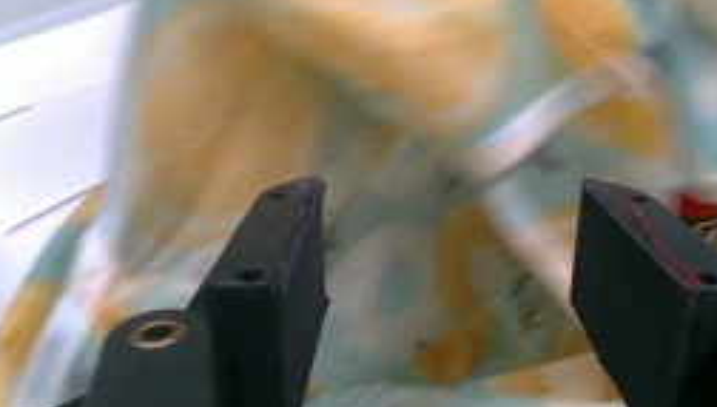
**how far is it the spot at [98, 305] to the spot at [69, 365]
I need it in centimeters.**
approx. 1.8 cm

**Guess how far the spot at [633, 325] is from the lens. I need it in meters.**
approx. 0.080 m

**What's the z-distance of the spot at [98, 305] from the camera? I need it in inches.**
approx. 5.4 in

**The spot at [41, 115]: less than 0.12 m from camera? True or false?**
false

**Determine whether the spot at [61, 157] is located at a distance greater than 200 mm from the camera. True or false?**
true

